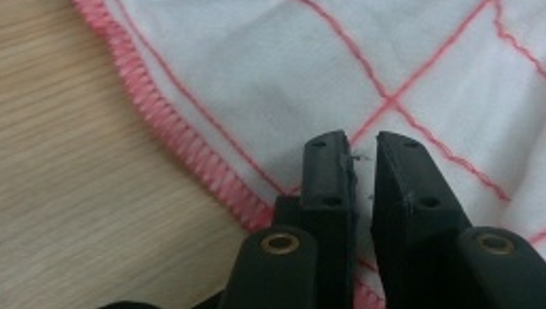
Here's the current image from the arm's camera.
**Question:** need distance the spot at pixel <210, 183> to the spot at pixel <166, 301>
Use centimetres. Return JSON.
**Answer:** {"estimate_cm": 2.7}

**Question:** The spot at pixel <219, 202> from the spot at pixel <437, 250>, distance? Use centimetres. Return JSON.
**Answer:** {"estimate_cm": 5.0}

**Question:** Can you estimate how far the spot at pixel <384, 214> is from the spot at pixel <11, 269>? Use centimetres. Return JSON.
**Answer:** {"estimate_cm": 7.8}

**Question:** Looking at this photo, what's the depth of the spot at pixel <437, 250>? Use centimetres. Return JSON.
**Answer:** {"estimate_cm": 7.1}

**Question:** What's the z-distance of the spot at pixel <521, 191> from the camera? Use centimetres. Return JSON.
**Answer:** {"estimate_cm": 10.3}

